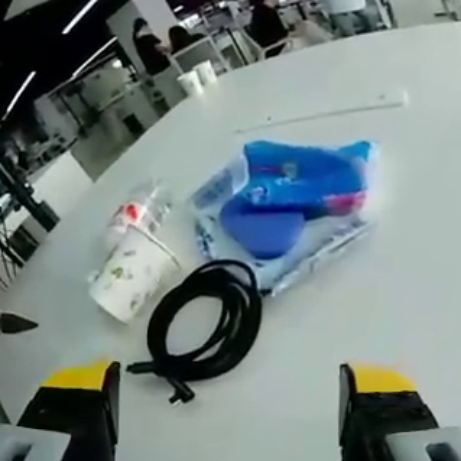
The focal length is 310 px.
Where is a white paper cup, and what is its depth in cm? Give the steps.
Pixel: (140, 262)
Edge pixels: (109, 258), (155, 293)
Size in pixels = sqrt((155 - 109)^2 + (293 - 258)^2) = 58 px
Actual size ≈ 5.7 cm
Depth = focal length * actual size / size in pixels = 310 * 5.7 / 58 = 30.5 cm
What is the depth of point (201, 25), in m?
2.964
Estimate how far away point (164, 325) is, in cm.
26.0
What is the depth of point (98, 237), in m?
0.491
